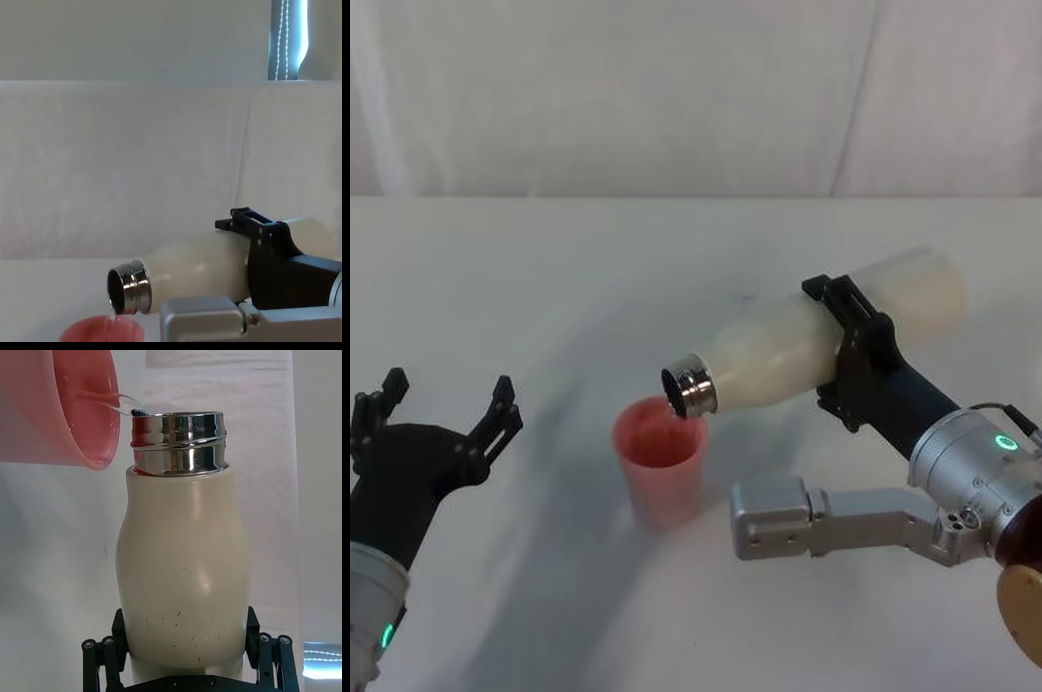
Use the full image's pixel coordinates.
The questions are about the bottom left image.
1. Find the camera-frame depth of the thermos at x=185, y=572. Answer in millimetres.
about 113mm
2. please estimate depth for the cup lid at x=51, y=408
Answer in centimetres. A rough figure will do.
about 9cm
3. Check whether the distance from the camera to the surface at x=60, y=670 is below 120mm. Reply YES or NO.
NO
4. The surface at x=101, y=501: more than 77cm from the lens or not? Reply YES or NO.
NO
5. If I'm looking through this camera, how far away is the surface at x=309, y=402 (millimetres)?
about 618mm
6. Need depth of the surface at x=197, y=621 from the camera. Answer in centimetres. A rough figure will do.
about 12cm
